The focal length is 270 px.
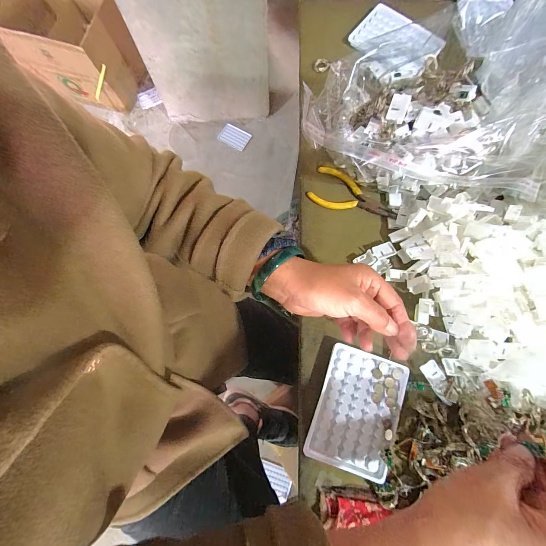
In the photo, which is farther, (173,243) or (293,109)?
(293,109)

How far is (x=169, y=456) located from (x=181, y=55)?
1119 millimetres

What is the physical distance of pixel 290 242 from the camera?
0.278m

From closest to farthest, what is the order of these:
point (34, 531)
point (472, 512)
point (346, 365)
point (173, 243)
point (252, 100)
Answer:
1. point (34, 531)
2. point (472, 512)
3. point (173, 243)
4. point (346, 365)
5. point (252, 100)

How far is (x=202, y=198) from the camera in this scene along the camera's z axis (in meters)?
0.283

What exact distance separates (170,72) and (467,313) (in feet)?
3.706

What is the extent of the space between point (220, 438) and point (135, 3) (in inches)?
43.09

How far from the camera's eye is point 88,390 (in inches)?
7.51

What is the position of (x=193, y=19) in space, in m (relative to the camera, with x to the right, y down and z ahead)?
(-0.238, -0.756, 0.800)

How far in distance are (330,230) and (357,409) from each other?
22.7 centimetres

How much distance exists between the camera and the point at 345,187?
0.384m

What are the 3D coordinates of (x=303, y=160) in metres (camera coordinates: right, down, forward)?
(0.045, -0.165, 0.392)

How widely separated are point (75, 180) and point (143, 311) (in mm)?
103

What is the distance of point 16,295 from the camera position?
136mm

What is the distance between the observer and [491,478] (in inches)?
7.96

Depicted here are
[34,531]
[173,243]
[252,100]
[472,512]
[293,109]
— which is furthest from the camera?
[293,109]

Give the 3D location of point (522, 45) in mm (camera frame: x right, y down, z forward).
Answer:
(269, -246, 289)

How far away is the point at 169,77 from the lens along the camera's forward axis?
0.949m

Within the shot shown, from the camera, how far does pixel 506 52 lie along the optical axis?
0.965ft

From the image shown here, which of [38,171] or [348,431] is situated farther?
[348,431]

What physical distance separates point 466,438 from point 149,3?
1.178 metres

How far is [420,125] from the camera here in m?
0.304

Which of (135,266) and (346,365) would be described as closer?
(135,266)
